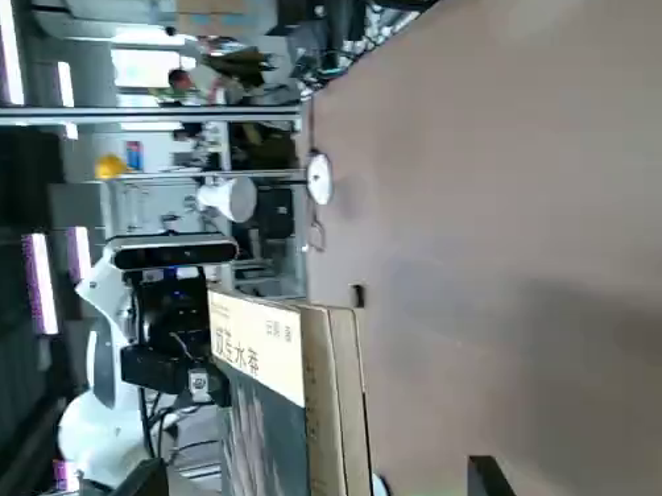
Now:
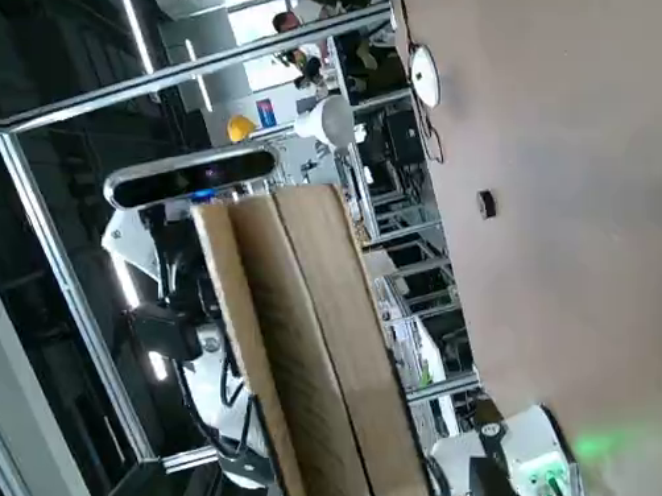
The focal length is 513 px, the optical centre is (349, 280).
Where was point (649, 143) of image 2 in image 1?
[489, 282]
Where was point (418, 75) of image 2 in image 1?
[315, 177]
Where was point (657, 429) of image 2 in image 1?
hidden
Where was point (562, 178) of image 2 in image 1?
[425, 290]
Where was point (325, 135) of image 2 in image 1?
[228, 209]
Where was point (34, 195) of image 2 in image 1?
out of view
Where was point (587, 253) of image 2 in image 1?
[436, 350]
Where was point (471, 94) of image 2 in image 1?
[360, 205]
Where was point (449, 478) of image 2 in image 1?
out of view
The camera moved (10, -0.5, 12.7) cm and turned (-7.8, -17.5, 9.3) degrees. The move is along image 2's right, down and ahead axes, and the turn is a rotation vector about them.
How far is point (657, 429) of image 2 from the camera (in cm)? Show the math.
Match in image 1: hidden, so can't triangulate
Depth by eye ≈ 60.5 cm
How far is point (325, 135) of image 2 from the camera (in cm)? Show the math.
Match in image 1: (228, 209)
Lens distortion: small
Without the rotation = (228, 209) rotated by (7.8, 17.5, -9.3) degrees = (370, 147)
Shift in x = 370 - 325 = 45 px
Pixels from centre = 370 - 349 = 21 px
Depth = (focal length * move right - pixels from centre * move ahead) / shift = (513 * 10 - 21 * 12.7) / 45 = (5130 - 266.7) / 45 = 4863.3 / 45 = 108.1 cm
